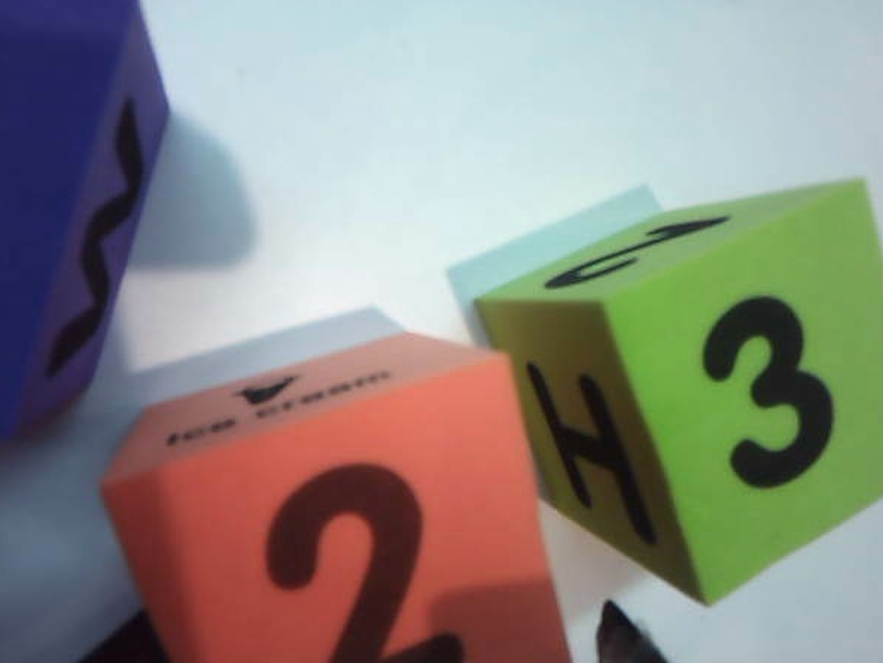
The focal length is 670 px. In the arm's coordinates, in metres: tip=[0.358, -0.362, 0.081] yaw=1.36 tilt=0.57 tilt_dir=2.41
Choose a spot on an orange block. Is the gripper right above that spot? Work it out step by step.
Orange block: pixel (341, 549)
Going straight down, the gripper lands at: (384, 625)
Gap right in the image ≈ -0.008 m
Gap up in the image ≈ 0.016 m
Image right, in the arm's axes = (cos(yaw), sin(yaw)) = (cos(1.36), sin(1.36)) = (0.209, 0.978)
Image up, in the arm's axes = (-sin(yaw), cos(yaw)) = (-0.978, 0.209)
Move = gap right × image right + gap up × image up = -0.008 × (0.209, 0.978) + 0.016 × (-0.978, 0.209) = (-0.017, -0.004) m
Goal = tip + move = (0.358, -0.362) + (-0.017, -0.004) = (0.341, -0.366) m
Distance to move = √((-0.017)² + (-0.004)²) = 0.017 m
Lined up (within 0.02 m)? 0.017 < 0.02, so yes
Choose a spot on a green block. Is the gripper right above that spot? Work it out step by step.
Green block: pixel (706, 414)
Going straight down, the gripper lands at: (384, 625)
Gap right in the image ≈ 0.044 m
Gap up in the image ≈ 0.031 m
Image right, in the arm's axes = (cos(yaw), sin(yaw)) = (cos(1.36), sin(1.36)) = (0.209, 0.978)
Image up, in the arm's axes = (-sin(yaw), cos(yaw)) = (-0.978, 0.209)
Move = gap right × image right + gap up × image up = 0.044 × (0.209, 0.978) + 0.031 × (-0.978, 0.209) = (-0.021, 0.050) m
Goal = tip + move = (0.358, -0.362) + (-0.021, 0.050) = (0.337, -0.312) m
Distance to move = √((-0.021)² + 0.050²) = 0.054 m
Lined up (within 0.02 m)? 0.054 ≥ 0.02, so no
